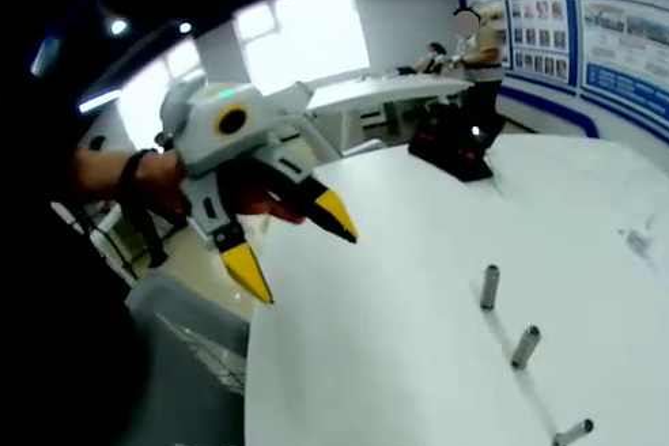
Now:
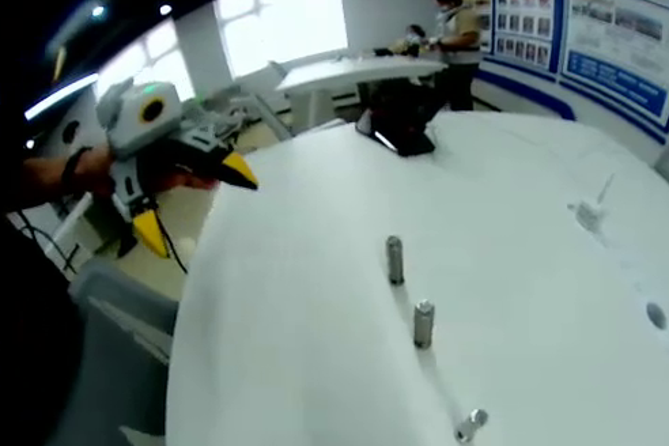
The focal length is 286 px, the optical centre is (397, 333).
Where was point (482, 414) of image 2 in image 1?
[587, 423]
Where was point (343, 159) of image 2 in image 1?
[405, 183]
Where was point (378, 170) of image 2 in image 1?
[441, 195]
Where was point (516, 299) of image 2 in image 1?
[588, 323]
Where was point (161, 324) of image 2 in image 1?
[231, 343]
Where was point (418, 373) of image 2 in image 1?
[516, 391]
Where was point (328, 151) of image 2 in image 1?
[387, 174]
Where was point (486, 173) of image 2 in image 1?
[543, 200]
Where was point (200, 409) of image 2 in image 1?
[288, 433]
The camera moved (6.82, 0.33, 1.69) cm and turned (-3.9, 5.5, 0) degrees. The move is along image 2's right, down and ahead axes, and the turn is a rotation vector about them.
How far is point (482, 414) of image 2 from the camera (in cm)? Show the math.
Same point in image 1: (587, 423)
Lens distortion: too large to triangulate
Depth ~ 16.4 cm
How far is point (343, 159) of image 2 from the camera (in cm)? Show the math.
Same point in image 1: (405, 183)
Lens distortion: too large to triangulate
Depth ~ 45.1 cm
